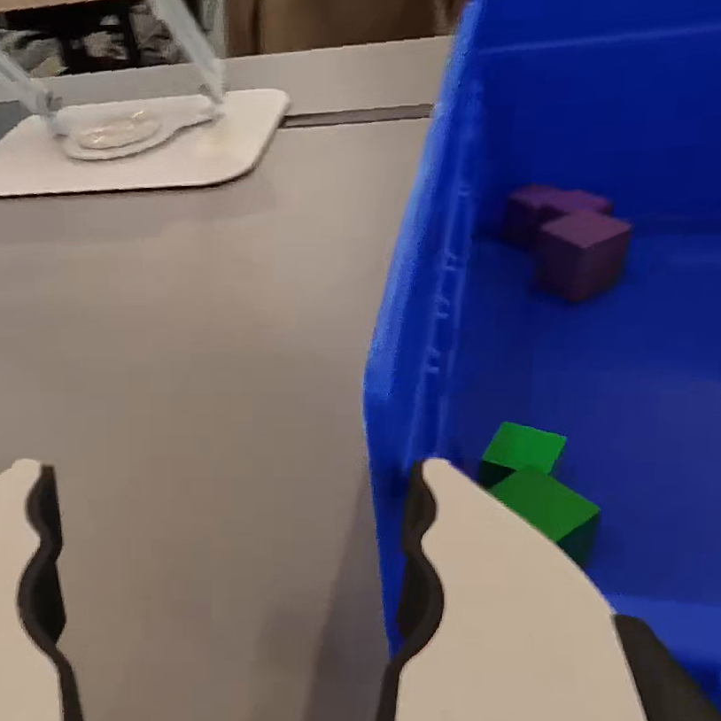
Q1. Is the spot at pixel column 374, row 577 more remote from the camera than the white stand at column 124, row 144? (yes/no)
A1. no

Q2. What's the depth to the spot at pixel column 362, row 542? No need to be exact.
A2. about 23 cm

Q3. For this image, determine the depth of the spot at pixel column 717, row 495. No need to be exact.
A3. about 24 cm

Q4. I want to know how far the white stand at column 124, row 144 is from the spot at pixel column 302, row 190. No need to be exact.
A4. about 15 cm

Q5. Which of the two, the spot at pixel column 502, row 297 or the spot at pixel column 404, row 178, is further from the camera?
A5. the spot at pixel column 404, row 178

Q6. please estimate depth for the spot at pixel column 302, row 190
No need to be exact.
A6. about 46 cm

